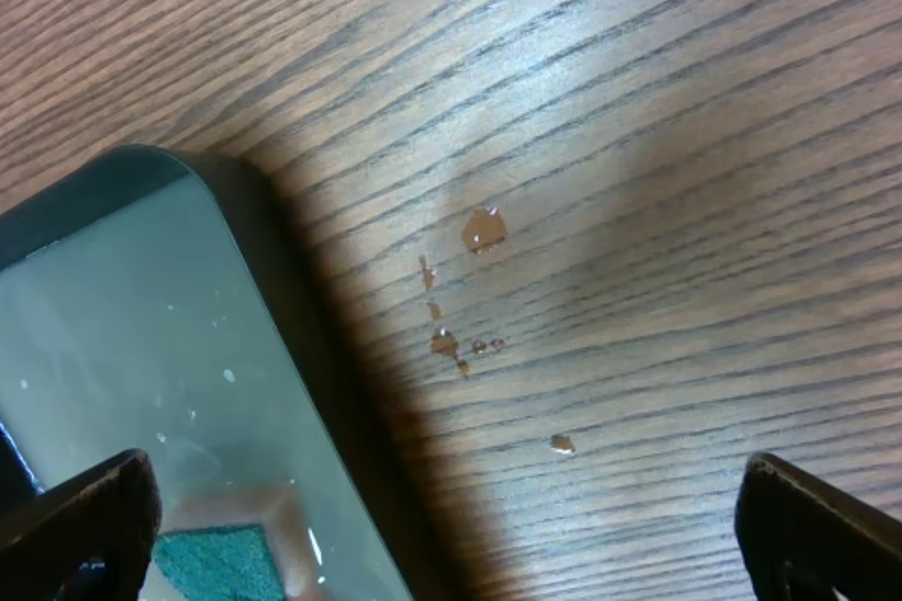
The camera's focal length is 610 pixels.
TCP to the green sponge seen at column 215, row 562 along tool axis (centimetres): 8.2
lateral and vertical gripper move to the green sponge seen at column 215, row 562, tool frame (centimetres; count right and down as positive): [-8.4, 11.9]
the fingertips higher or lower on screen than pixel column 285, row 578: higher
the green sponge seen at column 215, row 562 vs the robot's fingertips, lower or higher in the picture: lower
